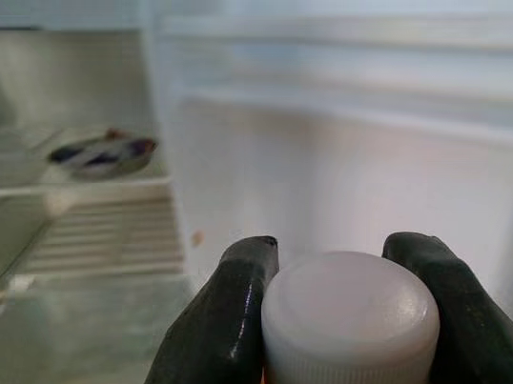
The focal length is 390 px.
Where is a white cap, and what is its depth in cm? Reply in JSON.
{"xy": [350, 319], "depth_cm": 6.0}
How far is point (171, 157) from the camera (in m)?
0.341
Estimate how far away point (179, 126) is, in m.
0.334
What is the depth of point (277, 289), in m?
0.067
